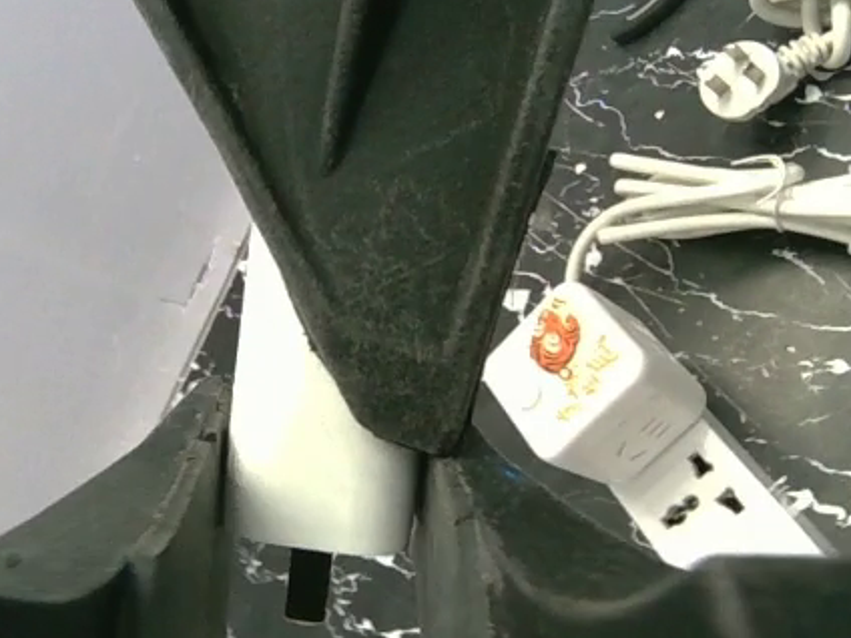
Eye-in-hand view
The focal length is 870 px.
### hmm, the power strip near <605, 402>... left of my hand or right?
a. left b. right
b

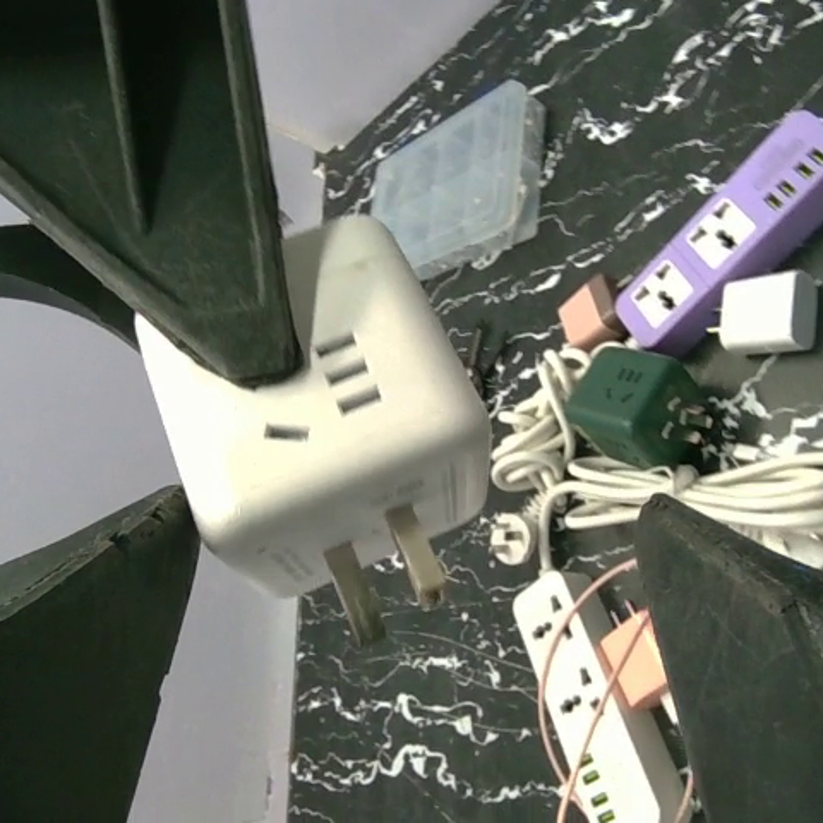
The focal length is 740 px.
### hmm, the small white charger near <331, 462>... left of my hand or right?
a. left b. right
a

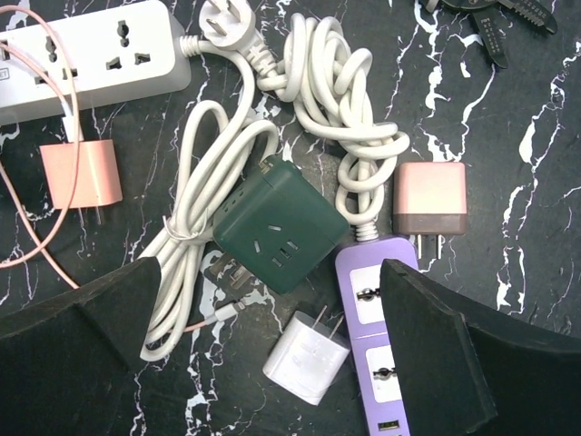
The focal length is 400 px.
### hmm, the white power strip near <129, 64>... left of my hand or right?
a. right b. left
b

